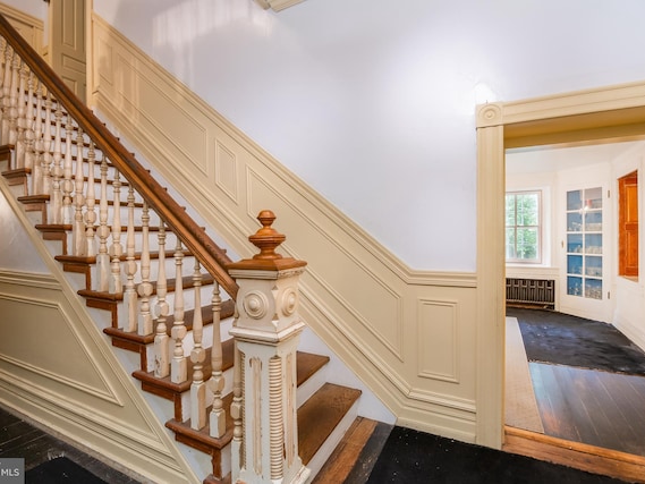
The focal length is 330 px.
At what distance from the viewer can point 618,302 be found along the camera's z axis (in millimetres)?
4590

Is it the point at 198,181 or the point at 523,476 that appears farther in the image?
the point at 198,181

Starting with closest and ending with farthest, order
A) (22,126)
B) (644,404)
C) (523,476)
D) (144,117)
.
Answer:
(523,476), (22,126), (644,404), (144,117)

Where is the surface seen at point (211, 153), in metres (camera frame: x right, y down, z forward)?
(-0.92, -0.73, 2.71)

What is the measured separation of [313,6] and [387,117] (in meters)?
0.99

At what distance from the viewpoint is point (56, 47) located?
338cm

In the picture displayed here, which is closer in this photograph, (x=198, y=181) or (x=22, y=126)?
(x=22, y=126)

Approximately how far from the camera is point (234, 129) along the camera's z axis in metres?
2.61

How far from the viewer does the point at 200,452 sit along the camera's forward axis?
1.43 meters

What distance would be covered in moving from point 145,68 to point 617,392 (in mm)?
4805

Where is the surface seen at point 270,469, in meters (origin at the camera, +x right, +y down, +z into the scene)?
(-0.19, 0.83, 1.20)

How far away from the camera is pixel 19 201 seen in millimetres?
2024

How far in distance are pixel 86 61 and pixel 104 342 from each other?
3.23m

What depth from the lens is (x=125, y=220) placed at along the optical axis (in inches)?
94.7

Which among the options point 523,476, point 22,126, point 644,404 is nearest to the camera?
point 523,476

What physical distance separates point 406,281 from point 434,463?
95 cm

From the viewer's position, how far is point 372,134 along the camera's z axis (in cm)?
216

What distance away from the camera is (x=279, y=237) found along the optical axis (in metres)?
1.22

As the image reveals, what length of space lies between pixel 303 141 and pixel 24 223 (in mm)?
1876

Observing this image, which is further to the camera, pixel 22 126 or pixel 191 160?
pixel 191 160

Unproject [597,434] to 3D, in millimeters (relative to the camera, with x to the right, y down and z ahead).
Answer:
(1659, 1164, 2089)

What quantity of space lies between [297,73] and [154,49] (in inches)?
63.3

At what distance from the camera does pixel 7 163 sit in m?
2.11
